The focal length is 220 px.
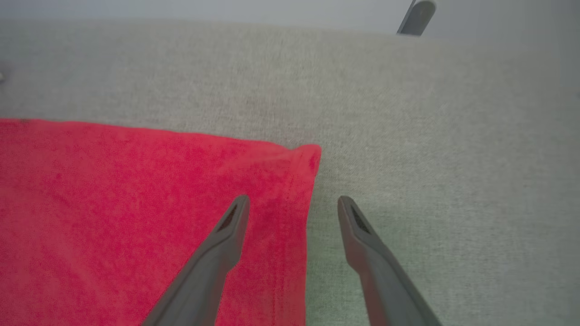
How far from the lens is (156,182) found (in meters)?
0.150

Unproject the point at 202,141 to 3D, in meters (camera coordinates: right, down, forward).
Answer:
(-0.063, -0.015, 0.164)

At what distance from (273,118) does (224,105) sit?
0.041 m

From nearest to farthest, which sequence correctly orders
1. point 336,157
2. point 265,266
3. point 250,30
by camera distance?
point 265,266, point 336,157, point 250,30

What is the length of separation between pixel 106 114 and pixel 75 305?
5.34 inches

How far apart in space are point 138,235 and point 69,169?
0.071 metres

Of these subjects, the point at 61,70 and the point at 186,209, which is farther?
the point at 61,70

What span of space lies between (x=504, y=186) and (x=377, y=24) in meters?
0.347

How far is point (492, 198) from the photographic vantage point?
6.64 inches

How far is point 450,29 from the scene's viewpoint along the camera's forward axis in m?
0.445

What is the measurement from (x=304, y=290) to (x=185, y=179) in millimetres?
104

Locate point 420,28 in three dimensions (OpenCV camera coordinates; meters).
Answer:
(0.262, -0.267, 0.440)

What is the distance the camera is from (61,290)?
12.3cm

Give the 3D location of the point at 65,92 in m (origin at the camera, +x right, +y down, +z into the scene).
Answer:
(-0.194, -0.060, 0.187)

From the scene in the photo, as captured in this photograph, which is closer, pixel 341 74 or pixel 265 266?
pixel 265 266

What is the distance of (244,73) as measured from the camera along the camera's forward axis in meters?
0.199

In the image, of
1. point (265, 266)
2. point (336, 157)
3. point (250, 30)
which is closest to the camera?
point (265, 266)

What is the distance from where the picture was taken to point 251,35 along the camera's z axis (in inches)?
8.65

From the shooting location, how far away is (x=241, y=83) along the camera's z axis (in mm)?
194

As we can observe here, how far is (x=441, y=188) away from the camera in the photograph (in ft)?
0.552

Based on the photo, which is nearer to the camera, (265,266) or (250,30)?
(265,266)

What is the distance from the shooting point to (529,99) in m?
0.209

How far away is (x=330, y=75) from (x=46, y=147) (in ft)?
0.743
